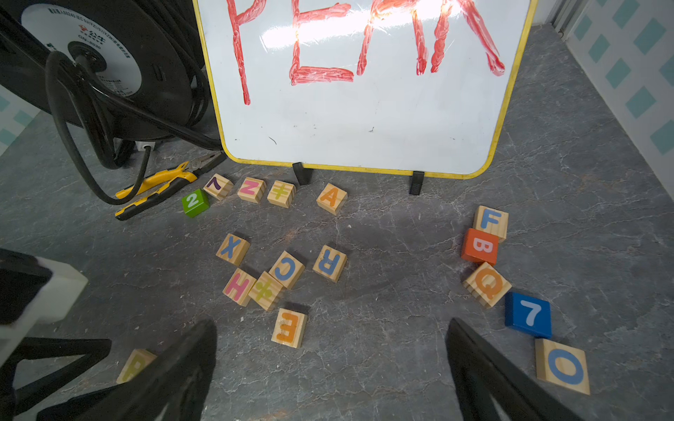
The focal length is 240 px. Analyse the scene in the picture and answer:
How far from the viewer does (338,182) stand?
0.338m

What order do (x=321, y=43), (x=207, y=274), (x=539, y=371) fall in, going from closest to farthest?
(x=539, y=371)
(x=321, y=43)
(x=207, y=274)

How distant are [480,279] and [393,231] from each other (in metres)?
0.098

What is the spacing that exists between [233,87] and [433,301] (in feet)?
1.121

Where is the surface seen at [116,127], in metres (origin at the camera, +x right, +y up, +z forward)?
(-0.335, 0.111, 0.366)

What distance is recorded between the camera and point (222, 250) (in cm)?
29.8

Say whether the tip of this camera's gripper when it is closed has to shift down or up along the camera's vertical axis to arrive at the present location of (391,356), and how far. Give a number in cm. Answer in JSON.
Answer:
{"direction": "down", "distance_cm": 8.9}

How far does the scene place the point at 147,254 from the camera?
33.0 cm

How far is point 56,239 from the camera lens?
0.370 metres

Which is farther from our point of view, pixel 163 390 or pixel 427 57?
pixel 427 57

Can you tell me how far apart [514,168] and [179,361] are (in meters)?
0.377

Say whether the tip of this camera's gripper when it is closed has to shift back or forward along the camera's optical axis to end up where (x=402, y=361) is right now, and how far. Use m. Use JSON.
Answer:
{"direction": "forward", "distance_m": 0.132}

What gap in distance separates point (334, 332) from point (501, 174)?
27.5 centimetres

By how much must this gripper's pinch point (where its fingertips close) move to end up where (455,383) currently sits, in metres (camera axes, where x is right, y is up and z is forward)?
(0.045, -0.011, -0.008)

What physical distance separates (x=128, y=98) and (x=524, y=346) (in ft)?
1.802

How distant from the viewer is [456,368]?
0.283ft

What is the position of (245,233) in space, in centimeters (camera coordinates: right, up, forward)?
(-11.7, -3.8, 32.1)

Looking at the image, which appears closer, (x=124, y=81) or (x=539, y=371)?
(x=539, y=371)

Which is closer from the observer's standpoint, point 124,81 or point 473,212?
point 473,212

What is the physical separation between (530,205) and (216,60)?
420 millimetres

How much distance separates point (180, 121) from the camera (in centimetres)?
35.6

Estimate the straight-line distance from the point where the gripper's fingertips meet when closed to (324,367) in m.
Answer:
0.173

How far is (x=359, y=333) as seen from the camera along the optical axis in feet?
0.802

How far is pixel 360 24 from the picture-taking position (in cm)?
25.2

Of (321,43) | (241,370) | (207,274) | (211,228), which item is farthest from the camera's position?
(211,228)

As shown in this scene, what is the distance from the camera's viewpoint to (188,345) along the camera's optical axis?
0.078 m

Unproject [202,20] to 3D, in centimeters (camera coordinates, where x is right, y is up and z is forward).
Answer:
(-15.5, 20.6, 28.5)
